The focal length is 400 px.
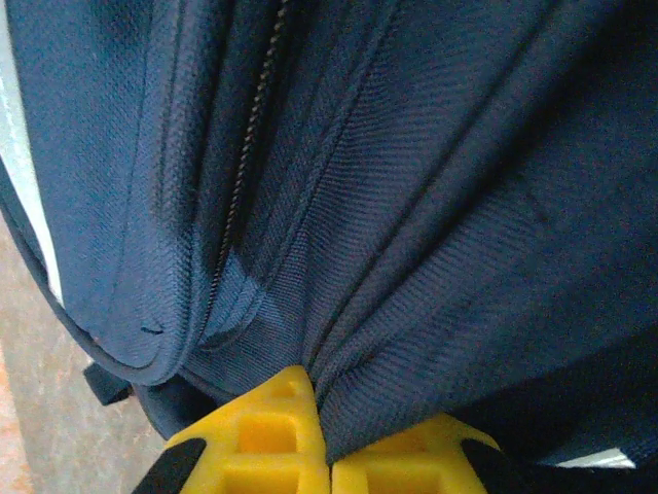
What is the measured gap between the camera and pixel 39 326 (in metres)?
0.404

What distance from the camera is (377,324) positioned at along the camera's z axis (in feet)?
0.212

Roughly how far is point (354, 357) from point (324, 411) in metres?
0.011

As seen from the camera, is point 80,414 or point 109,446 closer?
point 109,446

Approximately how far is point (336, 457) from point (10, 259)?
0.538 meters

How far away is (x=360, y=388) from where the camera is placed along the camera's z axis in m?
0.063

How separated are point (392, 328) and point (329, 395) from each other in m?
0.017

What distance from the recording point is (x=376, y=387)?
0.061 m

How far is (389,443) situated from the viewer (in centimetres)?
6.3

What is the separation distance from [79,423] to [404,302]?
0.399 metres

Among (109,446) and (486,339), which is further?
(109,446)

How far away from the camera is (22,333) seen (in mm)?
441

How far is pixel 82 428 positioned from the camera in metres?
0.345

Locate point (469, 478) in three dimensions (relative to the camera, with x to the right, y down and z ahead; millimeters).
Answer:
(19, 32, 55)

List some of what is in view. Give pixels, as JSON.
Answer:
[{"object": "student bag", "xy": [433, 206]}]

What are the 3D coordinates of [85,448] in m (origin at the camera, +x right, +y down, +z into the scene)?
(-0.214, 0.177, 0.344)

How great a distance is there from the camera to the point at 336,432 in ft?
0.202

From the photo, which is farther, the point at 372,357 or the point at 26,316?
the point at 26,316
